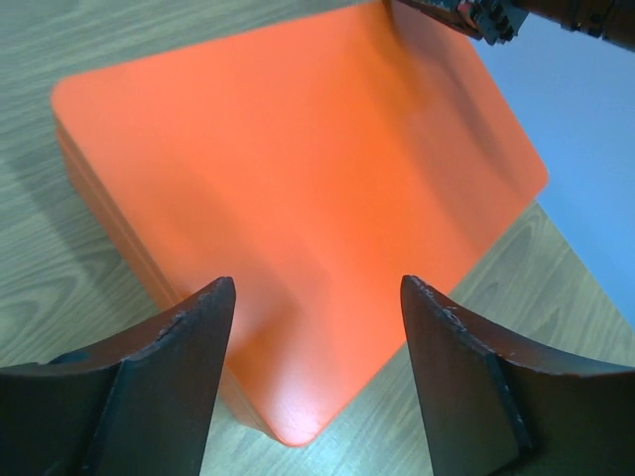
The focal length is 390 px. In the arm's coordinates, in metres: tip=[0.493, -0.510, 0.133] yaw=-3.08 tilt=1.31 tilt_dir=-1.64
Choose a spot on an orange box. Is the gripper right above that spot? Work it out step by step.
Orange box: pixel (316, 159)
Spot straight below the gripper: (275, 311)
Gap right in the image ≈ 0.018 m
Gap up in the image ≈ 0.088 m
Image right, in the arm's axes = (cos(yaw), sin(yaw)) = (cos(-3.08), sin(-3.08)) = (-0.998, -0.062)
Image up, in the arm's axes = (-sin(yaw), cos(yaw)) = (0.062, -0.998)
Move = gap right × image right + gap up × image up = 0.018 × (-0.998, -0.062) + 0.088 × (0.062, -0.998) = (-0.013, -0.089) m
Goal = tip + move = (0.493, -0.510) + (-0.013, -0.089) = (0.480, -0.599) m
Length of the move = √((-0.013)² + (-0.089)²) = 0.090 m
Lined up (within 0.02 m)? 0.090 ≥ 0.02, so no
